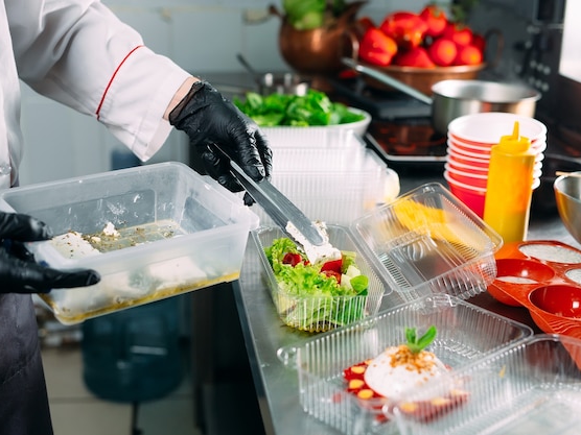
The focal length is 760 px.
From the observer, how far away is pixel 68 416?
2.47 metres

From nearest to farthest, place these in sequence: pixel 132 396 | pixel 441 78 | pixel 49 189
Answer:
1. pixel 49 189
2. pixel 441 78
3. pixel 132 396

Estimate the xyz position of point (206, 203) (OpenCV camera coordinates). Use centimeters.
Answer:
(-13, -2, 116)

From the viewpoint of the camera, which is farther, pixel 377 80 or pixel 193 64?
pixel 193 64

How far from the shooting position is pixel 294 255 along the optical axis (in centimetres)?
120

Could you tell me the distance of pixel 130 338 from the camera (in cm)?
264

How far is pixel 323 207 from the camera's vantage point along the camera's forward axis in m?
1.43

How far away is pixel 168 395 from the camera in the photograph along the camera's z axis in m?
2.59

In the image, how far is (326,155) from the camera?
1579 mm

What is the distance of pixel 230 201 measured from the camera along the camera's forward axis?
1.10m

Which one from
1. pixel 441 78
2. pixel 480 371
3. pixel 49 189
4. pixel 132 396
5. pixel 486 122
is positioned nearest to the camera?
pixel 480 371

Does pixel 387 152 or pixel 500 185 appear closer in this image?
pixel 500 185

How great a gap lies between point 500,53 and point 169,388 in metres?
1.53

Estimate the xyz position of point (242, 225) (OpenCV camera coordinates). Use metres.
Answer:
(-0.06, 0.01, 1.04)

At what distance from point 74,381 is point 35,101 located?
0.99 m

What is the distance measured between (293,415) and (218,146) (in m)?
0.57

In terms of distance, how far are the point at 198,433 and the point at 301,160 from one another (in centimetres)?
125

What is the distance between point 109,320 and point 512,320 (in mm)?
1860

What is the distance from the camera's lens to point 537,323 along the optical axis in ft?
3.56

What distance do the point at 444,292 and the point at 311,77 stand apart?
5.11 feet

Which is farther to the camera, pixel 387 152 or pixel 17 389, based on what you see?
pixel 387 152

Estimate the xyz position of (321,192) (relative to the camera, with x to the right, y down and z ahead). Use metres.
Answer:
(0.06, -0.05, 1.44)

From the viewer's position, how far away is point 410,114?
215 centimetres
